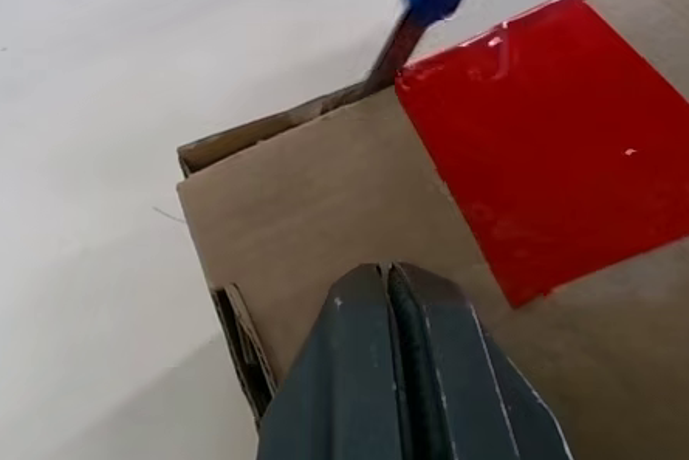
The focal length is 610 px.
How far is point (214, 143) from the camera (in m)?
0.129
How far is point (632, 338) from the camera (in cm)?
9.5
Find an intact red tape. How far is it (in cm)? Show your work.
Location: (569, 143)
Edges: (451, 194), (679, 93)
Apparent size = √((679 - 451)² + (194 - 93)²) = 249 px
Real size ≈ 4.5 cm
Depth = focal length · real size / apparent size = 610 · 4.5 / 249 = 11.0 cm
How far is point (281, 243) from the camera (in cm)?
11.1
